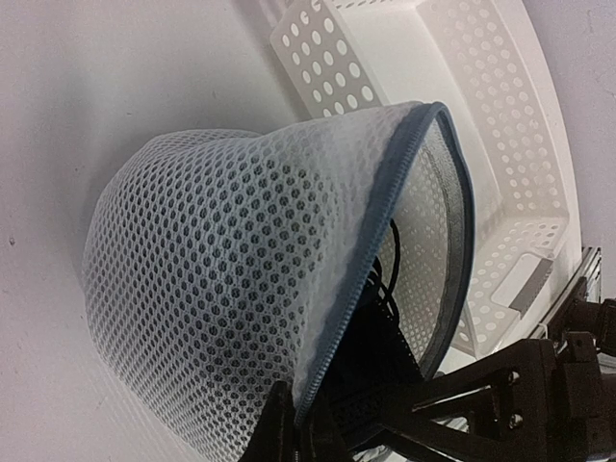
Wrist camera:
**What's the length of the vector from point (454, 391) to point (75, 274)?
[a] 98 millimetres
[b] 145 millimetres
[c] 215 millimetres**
[c] 215 millimetres

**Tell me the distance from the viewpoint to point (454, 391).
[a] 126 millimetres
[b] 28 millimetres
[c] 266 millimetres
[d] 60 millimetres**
[a] 126 millimetres

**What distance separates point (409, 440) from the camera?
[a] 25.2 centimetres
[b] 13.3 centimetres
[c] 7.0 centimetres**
[b] 13.3 centimetres

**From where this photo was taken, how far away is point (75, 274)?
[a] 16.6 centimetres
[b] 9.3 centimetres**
[a] 16.6 centimetres

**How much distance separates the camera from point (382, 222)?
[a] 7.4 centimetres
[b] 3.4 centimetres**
[a] 7.4 centimetres

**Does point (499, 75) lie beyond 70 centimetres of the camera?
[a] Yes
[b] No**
[b] No

